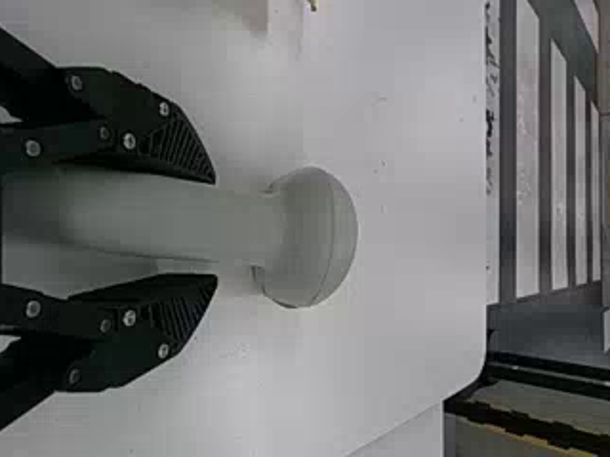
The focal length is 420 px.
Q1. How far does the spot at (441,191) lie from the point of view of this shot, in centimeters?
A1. 39.6 centimeters

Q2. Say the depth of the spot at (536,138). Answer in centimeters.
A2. 308.9 centimeters

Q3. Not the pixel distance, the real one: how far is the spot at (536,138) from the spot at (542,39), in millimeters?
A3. 919 millimeters

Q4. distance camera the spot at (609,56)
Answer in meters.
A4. 5.149 meters

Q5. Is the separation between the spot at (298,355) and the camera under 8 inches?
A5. no

